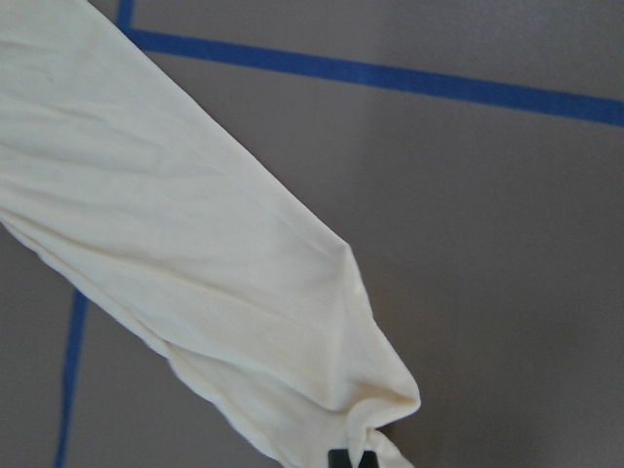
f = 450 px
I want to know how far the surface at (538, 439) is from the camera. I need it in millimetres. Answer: Roughly 200 mm from the viewpoint.
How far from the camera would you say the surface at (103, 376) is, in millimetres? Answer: Looks like 251 mm.
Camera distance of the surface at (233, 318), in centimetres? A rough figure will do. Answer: About 23 cm.
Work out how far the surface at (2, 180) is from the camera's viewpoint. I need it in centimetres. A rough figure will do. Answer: Roughly 26 cm from the viewpoint.
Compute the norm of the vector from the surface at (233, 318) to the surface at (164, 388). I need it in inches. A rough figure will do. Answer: 2 in or so.
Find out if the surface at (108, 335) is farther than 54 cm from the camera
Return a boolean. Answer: false
